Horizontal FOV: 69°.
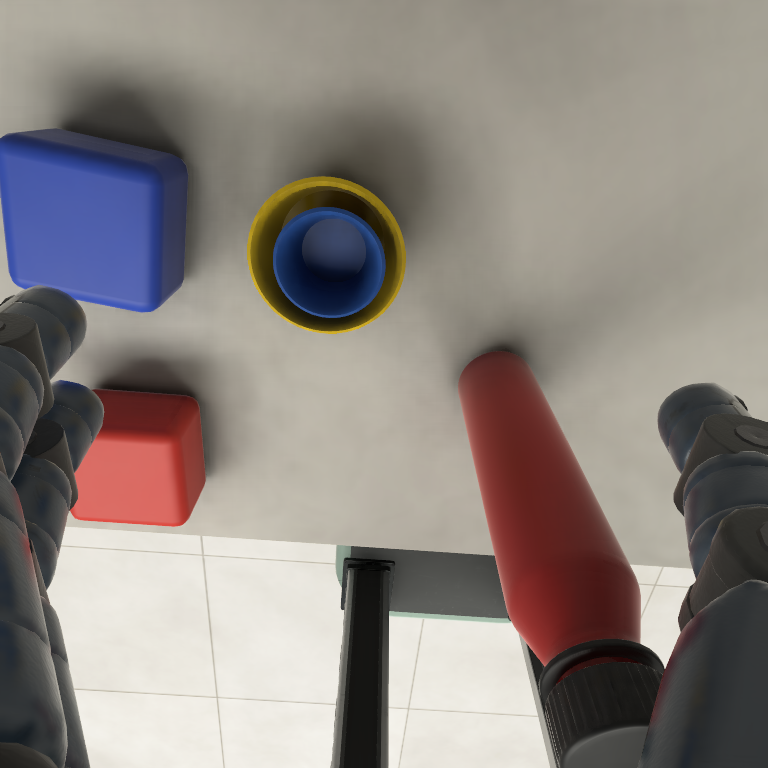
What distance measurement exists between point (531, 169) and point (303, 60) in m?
0.085

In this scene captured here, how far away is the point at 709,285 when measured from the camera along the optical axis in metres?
0.215

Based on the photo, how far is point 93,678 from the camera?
168.6 centimetres

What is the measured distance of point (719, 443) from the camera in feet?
0.335

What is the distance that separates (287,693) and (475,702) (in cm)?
58.4

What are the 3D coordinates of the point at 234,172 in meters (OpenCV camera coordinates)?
(-0.053, -0.075, 0.198)

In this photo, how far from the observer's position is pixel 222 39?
0.179 meters

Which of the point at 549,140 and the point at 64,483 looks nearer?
the point at 64,483

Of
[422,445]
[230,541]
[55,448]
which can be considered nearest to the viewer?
[55,448]

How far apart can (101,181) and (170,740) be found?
7.122 ft

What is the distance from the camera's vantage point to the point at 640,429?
246mm

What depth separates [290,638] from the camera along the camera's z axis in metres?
1.591

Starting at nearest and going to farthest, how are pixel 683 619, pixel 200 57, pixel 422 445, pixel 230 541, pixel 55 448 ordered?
1. pixel 683 619
2. pixel 55 448
3. pixel 200 57
4. pixel 422 445
5. pixel 230 541

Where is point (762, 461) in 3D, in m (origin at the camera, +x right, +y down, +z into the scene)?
(0.066, 0.013, 0.096)

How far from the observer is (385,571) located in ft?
3.533

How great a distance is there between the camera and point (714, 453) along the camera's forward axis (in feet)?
0.338

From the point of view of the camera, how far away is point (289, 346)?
22.9 centimetres

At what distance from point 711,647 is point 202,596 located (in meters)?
1.640

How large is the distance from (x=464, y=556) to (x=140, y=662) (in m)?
1.157

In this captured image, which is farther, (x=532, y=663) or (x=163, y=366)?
(x=532, y=663)

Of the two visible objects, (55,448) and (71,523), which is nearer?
(55,448)

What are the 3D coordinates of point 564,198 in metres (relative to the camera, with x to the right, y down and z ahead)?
(0.065, -0.067, 0.201)

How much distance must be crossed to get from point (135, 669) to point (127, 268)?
6.088 feet
